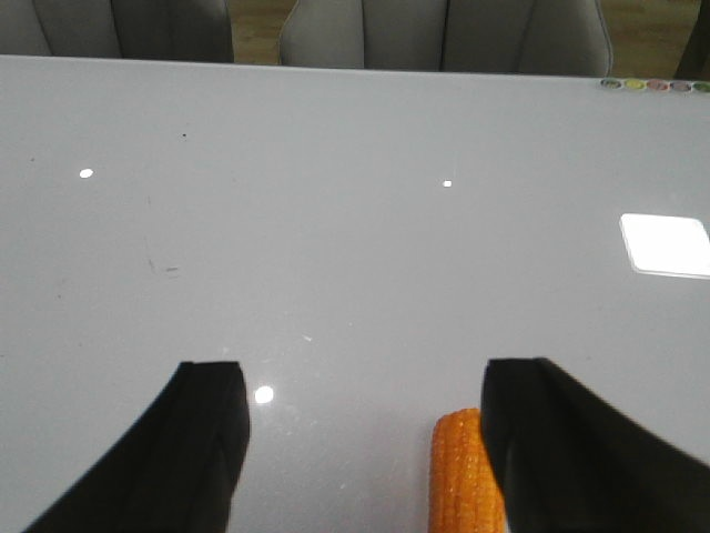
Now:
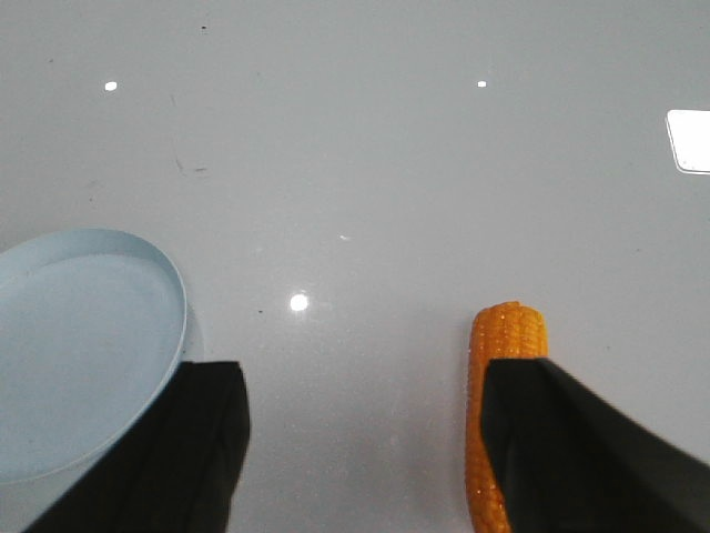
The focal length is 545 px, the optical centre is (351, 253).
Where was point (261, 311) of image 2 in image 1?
hidden
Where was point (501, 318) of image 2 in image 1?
[460, 425]
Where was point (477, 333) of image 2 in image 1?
[437, 441]
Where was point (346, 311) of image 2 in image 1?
[310, 414]
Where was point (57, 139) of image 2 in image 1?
[33, 237]
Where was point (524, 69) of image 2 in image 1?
[485, 174]
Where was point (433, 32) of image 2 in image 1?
[400, 139]
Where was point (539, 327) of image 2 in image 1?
hidden
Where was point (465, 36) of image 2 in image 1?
[430, 142]
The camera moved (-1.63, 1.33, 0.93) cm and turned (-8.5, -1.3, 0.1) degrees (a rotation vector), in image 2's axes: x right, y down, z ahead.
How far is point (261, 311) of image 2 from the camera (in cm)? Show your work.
Same point in image 1: hidden, so can't triangulate
Depth by eye ≈ 38.3 cm
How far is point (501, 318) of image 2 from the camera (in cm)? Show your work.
Same point in image 1: (460, 425)
Lens distortion: small
Without the rotation = (460, 425) rotated by (8.5, 1.3, -0.1) degrees = (469, 340)
Shift in x = 469 − 501 = -32 px
Pixels from centre = 469 − 351 = 118 px
Depth = (focal length × move right − pixels from centre × move ahead) ÷ shift = (545 × (-1.63) − 118 × 0.93) ÷ (-32) = (-888.35 − 109.74) ÷ (-32) = -998.09 ÷ (-32) = 31.2 cm
